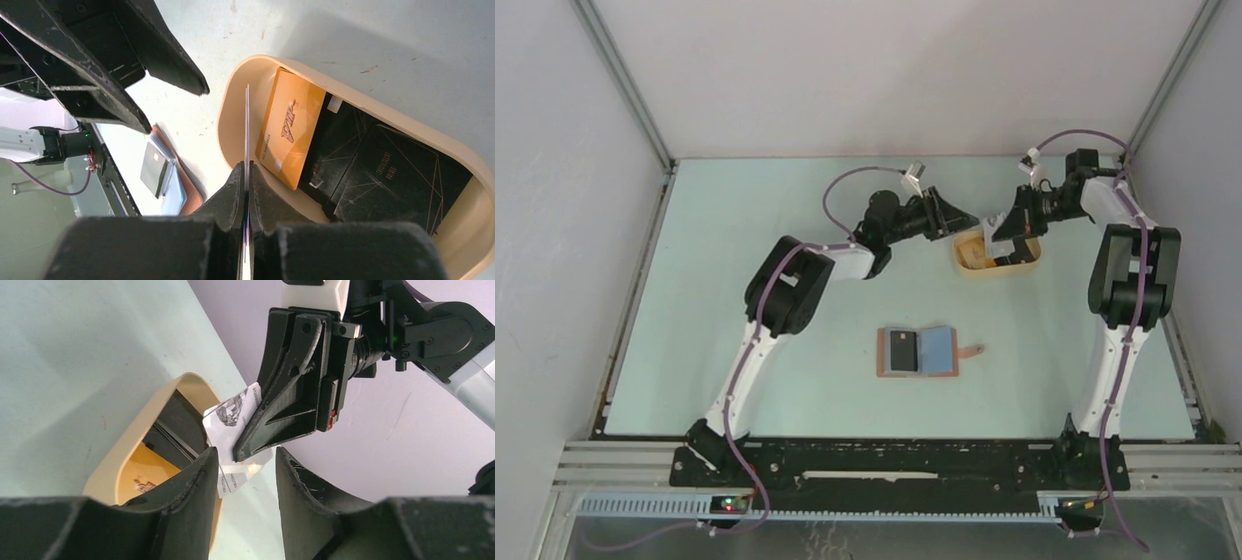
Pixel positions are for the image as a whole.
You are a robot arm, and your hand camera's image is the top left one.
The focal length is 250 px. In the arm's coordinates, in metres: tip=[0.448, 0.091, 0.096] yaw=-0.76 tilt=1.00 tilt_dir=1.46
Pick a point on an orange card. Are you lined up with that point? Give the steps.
Orange card: at (291, 133)
Going straight down, the gripper lands at: (300, 153)
Offset right in the picture ≈ -0.012 m
Offset up in the picture ≈ 0.014 m
Picture right, in the arm's axes = (cos(yaw), sin(yaw)) = (cos(-0.76), sin(-0.76)) = (0.725, -0.689)
Picture up, in the arm's axes = (-sin(yaw), cos(yaw)) = (0.689, 0.725)
Move = offset right × picture right + offset up × picture up = -0.012 × (0.725, -0.689) + 0.014 × (0.689, 0.725) = (0.001, 0.018) m
New position = tip + move = (0.448, 0.091) + (0.001, 0.018) = (0.449, 0.109) m
Distance to move = √(0.001² + 0.018²) = 0.018 m
Lined up (within 0.02 m)? 0.018 < 0.02, so yes
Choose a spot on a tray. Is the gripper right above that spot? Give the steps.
Tray: at (232, 110)
Going straight down, the gripper lands at: (300, 153)
Offset right in the picture ≈ -0.066 m
Offset up in the picture ≈ 0.031 m
Picture right, in the arm's axes = (cos(yaw), sin(yaw)) = (cos(-0.76), sin(-0.76)) = (0.725, -0.689)
Picture up, in the arm's axes = (-sin(yaw), cos(yaw)) = (0.689, 0.725)
Move = offset right × picture right + offset up × picture up = -0.066 × (0.725, -0.689) + 0.031 × (0.689, 0.725) = (-0.026, 0.068) m
New position = tip + move = (0.448, 0.091) + (-0.026, 0.068) = (0.422, 0.159) m
Distance to move = √((-0.026)² + 0.068²) = 0.073 m
Lined up (within 0.02 m)? 0.073 ≥ 0.02, so no
